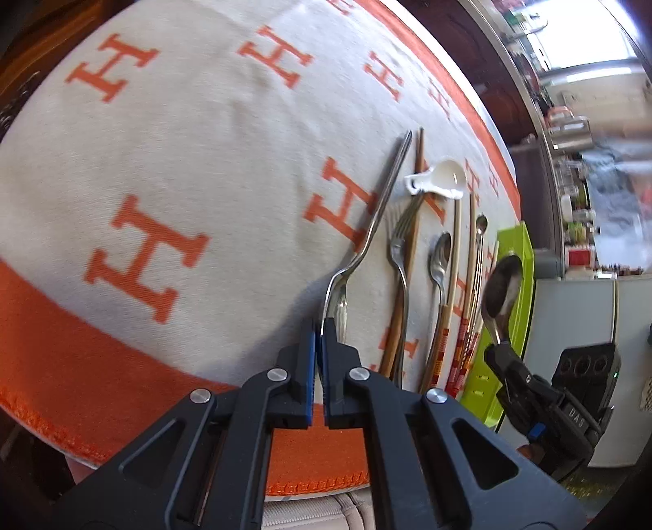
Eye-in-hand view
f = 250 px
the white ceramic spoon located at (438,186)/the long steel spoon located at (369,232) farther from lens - The white ceramic spoon.
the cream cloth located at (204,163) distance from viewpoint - 105 mm.
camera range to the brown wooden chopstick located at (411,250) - 174 mm.
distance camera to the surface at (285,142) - 128 mm.
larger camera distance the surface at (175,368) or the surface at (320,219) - The surface at (320,219).
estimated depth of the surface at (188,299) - 100 mm.
